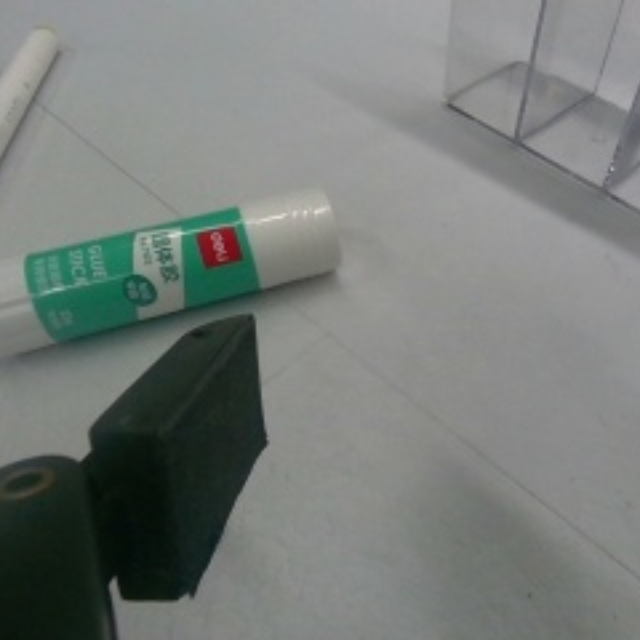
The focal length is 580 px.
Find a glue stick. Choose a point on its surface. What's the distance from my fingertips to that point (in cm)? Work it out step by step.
Where the fingertips would meet: at (455, 352), depth ≈ 11.2 cm
Glue stick: at (78, 289), depth ≈ 15.1 cm
Ahead = object depth - fingertip depth = 15.1 - 11.2 = 3.9 cm
Right of the fingertips ≈ -9.5 cm
Down from the fingertips ≈ -1.4 cm
Total distance = sqrt(ahead^2 + right^2 + down^2) = sqrt(3.9^2 + (-9.5)^2 + (-1.4)^2) = 10.4 cm
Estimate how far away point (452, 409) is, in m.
0.156
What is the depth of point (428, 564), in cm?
13.1
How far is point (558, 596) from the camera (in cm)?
12.8
